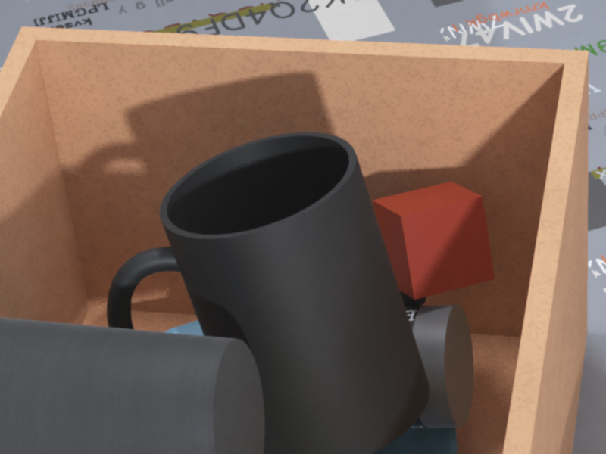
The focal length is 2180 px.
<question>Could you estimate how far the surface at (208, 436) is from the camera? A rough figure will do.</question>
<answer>about 795 millimeters</answer>
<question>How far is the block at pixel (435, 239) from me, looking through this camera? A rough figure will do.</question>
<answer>about 952 millimeters</answer>
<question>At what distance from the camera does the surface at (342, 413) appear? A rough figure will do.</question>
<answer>about 874 millimeters</answer>
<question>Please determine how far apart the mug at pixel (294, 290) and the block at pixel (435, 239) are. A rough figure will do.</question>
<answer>about 124 millimeters</answer>
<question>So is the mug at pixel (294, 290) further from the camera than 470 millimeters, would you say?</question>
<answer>yes</answer>
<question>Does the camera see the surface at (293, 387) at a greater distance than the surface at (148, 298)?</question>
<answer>no</answer>
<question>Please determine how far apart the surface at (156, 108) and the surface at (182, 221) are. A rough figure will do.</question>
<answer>about 131 millimeters</answer>
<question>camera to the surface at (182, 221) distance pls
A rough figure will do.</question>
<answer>about 891 millimeters</answer>
